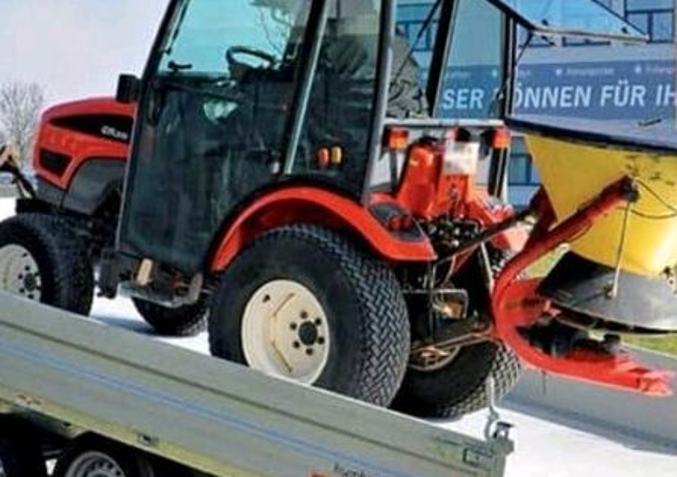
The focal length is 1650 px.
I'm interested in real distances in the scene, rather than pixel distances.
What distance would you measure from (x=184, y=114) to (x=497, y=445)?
2.40 meters

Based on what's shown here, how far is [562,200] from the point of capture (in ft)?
21.5

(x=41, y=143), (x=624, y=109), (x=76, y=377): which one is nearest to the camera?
(x=76, y=377)

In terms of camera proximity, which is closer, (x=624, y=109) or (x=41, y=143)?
(x=41, y=143)

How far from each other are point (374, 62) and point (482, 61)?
89 cm

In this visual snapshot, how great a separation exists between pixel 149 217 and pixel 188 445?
1.31 metres

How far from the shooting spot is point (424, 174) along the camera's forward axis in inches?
277

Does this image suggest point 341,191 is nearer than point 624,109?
Yes

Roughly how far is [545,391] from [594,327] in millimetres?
1983

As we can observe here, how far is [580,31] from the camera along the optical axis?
7.33 metres

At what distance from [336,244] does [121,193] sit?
1.50 m

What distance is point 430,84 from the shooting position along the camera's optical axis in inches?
288

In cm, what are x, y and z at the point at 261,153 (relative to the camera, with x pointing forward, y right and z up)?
(703, -33, 36)

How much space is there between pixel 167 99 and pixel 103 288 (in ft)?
3.26

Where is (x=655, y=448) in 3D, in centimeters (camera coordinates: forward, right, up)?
(783, 148, -99)

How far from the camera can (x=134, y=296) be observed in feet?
24.8

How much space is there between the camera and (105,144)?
7926 millimetres

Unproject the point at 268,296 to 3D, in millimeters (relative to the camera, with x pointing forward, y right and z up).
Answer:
(6786, -287, -237)

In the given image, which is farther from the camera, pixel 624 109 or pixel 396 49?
pixel 624 109

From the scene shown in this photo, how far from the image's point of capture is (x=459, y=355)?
7636mm

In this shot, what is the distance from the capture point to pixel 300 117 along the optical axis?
6.89 m

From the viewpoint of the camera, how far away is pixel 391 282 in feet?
21.9

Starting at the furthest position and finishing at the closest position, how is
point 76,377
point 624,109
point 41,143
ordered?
1. point 624,109
2. point 41,143
3. point 76,377
